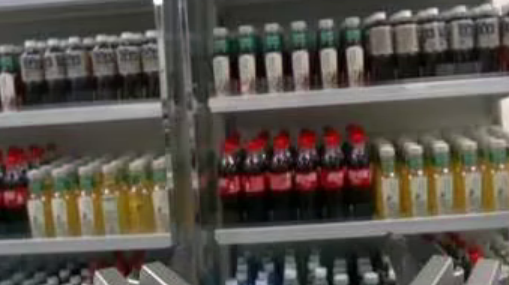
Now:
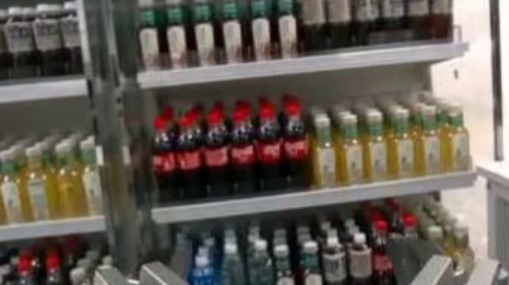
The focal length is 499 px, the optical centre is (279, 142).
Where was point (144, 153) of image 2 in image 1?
[211, 175]
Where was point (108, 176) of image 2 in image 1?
[176, 195]
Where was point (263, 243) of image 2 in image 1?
[323, 271]
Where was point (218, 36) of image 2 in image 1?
[287, 65]
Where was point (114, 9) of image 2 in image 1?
[191, 38]
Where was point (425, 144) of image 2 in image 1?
[494, 179]
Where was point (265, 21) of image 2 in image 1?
[332, 51]
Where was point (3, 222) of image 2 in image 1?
[77, 234]
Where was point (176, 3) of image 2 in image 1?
[248, 33]
